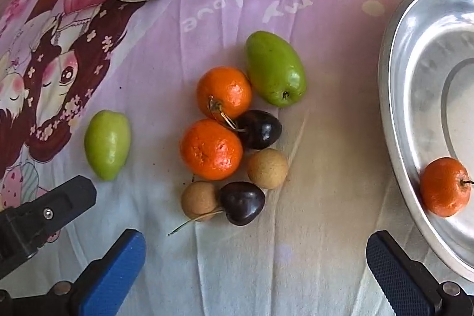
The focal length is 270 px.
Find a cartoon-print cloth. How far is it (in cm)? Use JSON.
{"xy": [269, 314], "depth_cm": 15.6}
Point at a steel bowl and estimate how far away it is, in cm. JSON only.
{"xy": [465, 63], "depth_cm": 16.0}
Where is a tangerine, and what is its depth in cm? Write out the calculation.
Location: (211, 151)
Opposite edges: (184, 133), (236, 168)
Apparent span = √((236 - 184)² + (168 - 133)²) = 63 px
Real span ≈ 3.8 cm
Depth = focal length · real span / apparent span = 270 · 3.8 / 63 = 16.3 cm
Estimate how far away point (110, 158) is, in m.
0.177
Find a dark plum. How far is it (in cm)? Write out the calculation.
Location: (260, 128)
Opposite edges: (239, 138), (276, 118)
Apparent span = √((276 - 239)² + (138 - 118)²) = 42 px
Real span ≈ 2.7 cm
Depth = focal length · real span / apparent span = 270 · 2.7 / 42 = 17.4 cm
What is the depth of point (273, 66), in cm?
15.9
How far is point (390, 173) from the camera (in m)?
0.160
